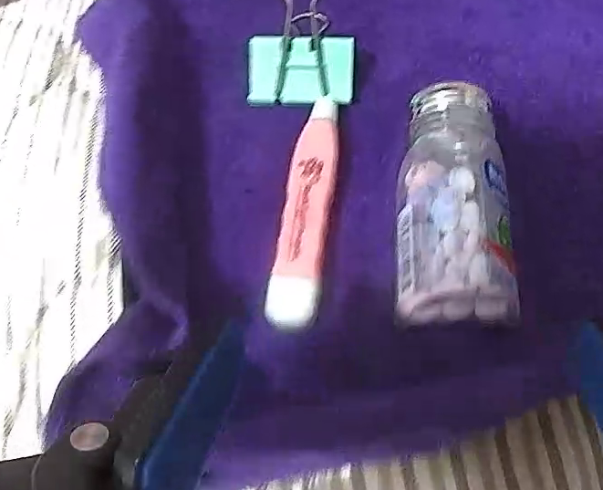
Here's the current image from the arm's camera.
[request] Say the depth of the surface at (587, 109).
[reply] around 21.4 cm
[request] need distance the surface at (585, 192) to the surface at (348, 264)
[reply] around 9.7 cm
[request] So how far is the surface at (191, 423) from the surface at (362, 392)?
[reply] around 9.2 cm
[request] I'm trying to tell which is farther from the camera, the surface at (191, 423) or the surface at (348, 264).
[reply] the surface at (348, 264)
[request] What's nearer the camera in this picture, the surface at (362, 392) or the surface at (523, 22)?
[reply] the surface at (362, 392)
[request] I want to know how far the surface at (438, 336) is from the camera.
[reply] around 18.1 cm
